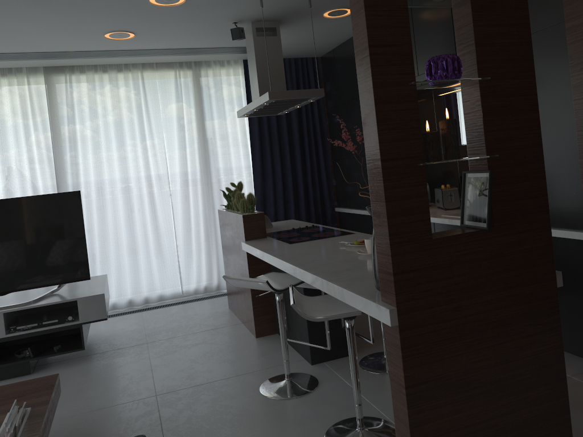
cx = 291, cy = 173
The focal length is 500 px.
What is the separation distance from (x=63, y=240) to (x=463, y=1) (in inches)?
130

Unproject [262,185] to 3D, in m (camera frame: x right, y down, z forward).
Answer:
(-0.33, 0.14, 5.70)

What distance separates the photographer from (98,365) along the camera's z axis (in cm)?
369

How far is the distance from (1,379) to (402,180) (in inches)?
133

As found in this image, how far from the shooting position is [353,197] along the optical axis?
5487mm

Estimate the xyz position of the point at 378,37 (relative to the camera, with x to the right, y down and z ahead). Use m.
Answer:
(0.31, -0.48, 1.77)

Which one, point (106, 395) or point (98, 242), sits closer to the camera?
point (106, 395)

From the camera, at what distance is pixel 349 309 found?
2.22m

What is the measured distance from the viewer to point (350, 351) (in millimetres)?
2339

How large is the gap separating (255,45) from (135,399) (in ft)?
9.22

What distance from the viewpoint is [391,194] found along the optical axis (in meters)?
1.77

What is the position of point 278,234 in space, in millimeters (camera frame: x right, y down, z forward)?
(-103, 491, 4039)

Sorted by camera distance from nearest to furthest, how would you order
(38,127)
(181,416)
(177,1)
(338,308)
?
(338,308)
(181,416)
(177,1)
(38,127)

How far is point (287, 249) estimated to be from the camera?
328cm

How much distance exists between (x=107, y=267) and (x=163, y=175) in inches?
43.6

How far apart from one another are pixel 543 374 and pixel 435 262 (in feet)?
2.21

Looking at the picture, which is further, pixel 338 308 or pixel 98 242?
pixel 98 242

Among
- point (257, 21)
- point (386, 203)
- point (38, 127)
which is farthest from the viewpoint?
point (38, 127)

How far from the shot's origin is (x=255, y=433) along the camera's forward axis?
2484 millimetres

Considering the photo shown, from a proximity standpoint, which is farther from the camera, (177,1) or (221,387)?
(177,1)

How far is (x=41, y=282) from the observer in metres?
3.82

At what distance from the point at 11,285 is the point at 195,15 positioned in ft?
8.13

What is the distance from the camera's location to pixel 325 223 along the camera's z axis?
6008mm
